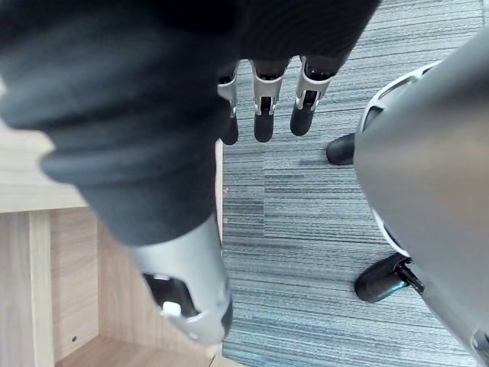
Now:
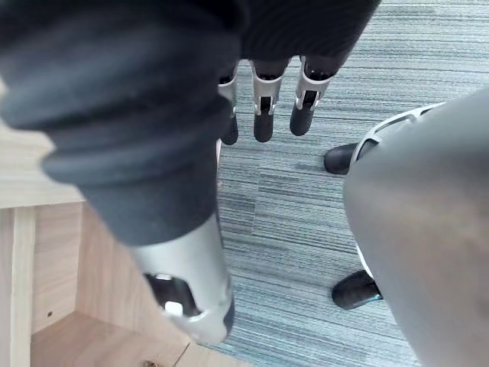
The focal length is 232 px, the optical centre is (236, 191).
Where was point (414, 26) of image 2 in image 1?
[395, 13]
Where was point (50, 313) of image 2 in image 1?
[74, 338]
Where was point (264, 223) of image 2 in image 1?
[275, 224]
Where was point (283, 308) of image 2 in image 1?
[306, 309]
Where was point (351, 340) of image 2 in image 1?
[382, 335]
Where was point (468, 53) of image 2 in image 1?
[454, 30]
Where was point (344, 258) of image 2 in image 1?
[362, 249]
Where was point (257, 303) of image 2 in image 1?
[279, 306]
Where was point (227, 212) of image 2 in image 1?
[236, 217]
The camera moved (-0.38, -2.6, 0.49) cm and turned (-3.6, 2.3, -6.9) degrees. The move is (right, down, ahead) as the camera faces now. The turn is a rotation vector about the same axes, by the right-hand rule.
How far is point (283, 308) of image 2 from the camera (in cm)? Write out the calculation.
In image 1: (306, 309)
Lens distortion: small
Without the rotation = (306, 309) rotated by (3.6, -2.3, 6.9) degrees = (281, 297)
Shift in y = 297 - 308 = -11 px
Pixels from centre = 297 - 191 = 106 px
Depth = (focal length * move down - pixels from centre * move ahead) / shift = (232 * (-2.6) - 106 * 0.49) / (-11) = (-603.2 - 51.94) / (-11) = -655.14 / (-11) = 59.6 cm
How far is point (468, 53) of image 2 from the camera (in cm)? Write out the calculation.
In image 1: (454, 30)
Lens distortion: too large to triangulate
Depth: about 47.1 cm
